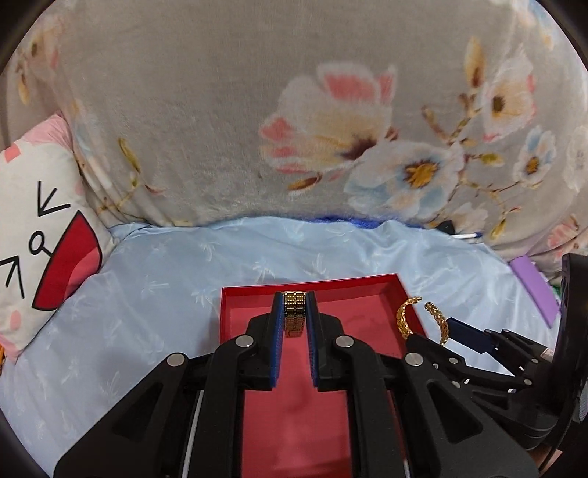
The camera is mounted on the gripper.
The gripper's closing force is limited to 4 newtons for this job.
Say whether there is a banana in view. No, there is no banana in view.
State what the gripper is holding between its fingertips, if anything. a gold-coloured band-like object
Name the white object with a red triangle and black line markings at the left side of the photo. a cushion
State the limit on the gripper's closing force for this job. 4 newtons
Can you estimate how far the shallow red box seen at column 367, row 290 is from the light blue sheet seen at column 165, row 276? Approx. 302mm
